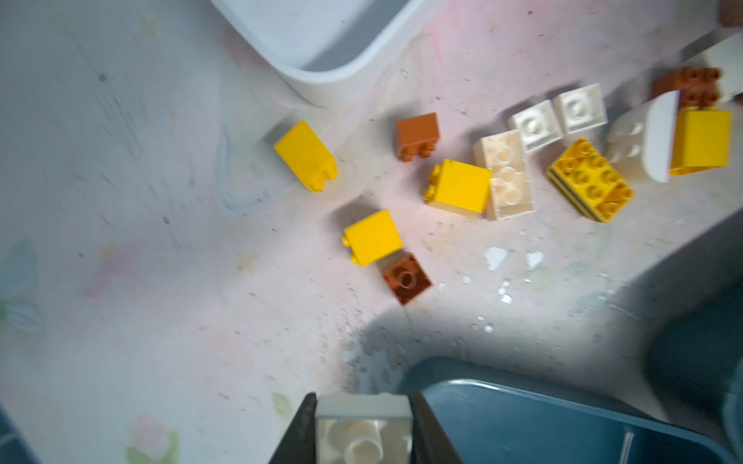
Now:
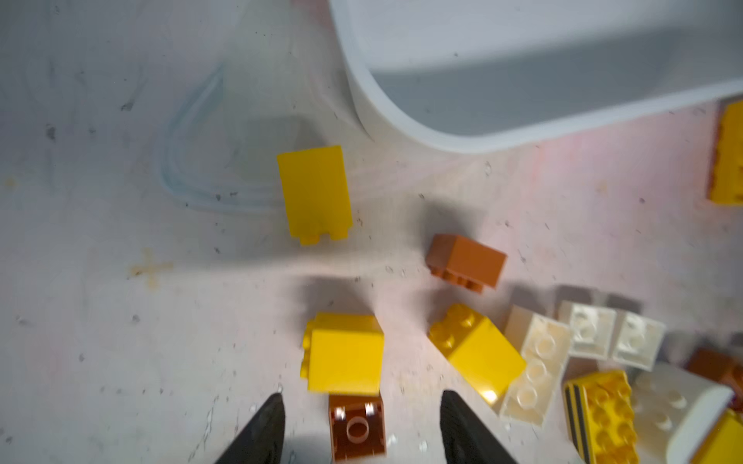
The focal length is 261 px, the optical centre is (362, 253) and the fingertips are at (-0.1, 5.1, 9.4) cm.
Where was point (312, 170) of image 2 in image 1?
[295, 143]
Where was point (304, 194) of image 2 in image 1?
[298, 157]
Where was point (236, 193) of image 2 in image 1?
[266, 191]
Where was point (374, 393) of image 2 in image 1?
[401, 246]
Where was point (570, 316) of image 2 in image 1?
[516, 126]
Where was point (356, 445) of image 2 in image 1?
[411, 289]
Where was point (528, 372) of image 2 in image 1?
[502, 179]
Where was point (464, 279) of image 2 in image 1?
[417, 145]
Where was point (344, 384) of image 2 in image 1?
[380, 251]
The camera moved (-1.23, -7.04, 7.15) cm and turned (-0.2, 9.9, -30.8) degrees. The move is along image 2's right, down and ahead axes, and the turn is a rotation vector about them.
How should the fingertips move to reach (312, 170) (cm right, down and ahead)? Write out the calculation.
Match in image 1: (295, 143)
Lens distortion: small
Corrected for the turn = (295, 143) rotated by (0.2, -9.9, 30.8) degrees = (317, 106)
Shift in y = 106 − 170 = -64 px
Pixels from centre = 106 − 253 = -147 px
Depth = (focal length × move down − pixels from centre × move ahead) / shift = (261 × (-7.04) − (-147) × 7.15) / (-64) = (-1837.44 − (-1051.05)) / (-64) = -786.39 / (-64) = 12.3 cm
Right of the camera ≈ -2.4 cm
Down from the camera ≈ -3.7 cm
Offset = (right, down, depth) − fingertips = (-2.4, -3.7, 12.3) − (-0.1, 5.1, 9.4) = (-2.3, -8.8, 2.9) cm
If I closed now, would that point be between the fingertips? no
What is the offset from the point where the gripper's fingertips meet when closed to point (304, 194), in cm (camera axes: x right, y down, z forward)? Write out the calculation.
Match in image 1: (298, 157)
Lens distortion: small
Corrected for the turn = (298, 157) rotated by (0.2, -9.9, 30.8) degrees = (312, 120)
Shift in y = 120 − 194 = -74 px
Pixels from centre = 120 − 253 = -133 px
Depth = (focal length × move down − pixels from centre × move ahead) / shift = (261 × (-7.04) − (-133) × 7.15) / (-74) = (-1837.44 − (-950.95)) / (-74) = -886.49 / (-74) = 12.0 cm
Right of the camera ≈ -2.7 cm
Down from the camera ≈ -2.5 cm
Offset = (right, down, depth) − fingertips = (-2.7, -2.5, 12.0) − (-0.1, 5.1, 9.4) = (-2.6, -7.6, 2.6) cm
If I closed now, would that point be between the fingertips? no
